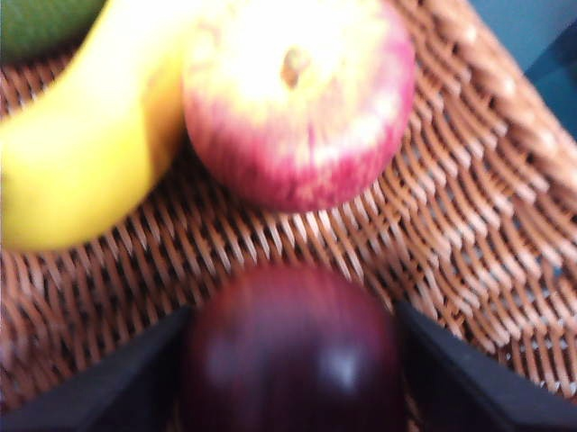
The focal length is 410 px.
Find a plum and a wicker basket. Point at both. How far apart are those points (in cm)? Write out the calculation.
Plum: at (293, 352), depth ≈ 8.5 cm
Wicker basket: at (469, 207), depth ≈ 13.7 cm
Difference in the image plane ≈ 6.6 cm
Depth difference = 13.7 - 8.5 = 5.2 cm
Distance = √(difference in the image plane² + depth difference²) = √(6.6² + 5.2²) = 8.4 cm
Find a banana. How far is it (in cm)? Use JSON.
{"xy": [91, 153], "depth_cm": 10.5}
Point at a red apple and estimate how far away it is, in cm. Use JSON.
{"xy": [297, 100], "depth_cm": 10.3}
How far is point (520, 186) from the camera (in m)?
0.122
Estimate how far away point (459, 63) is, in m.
0.128
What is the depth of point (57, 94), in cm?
11.2
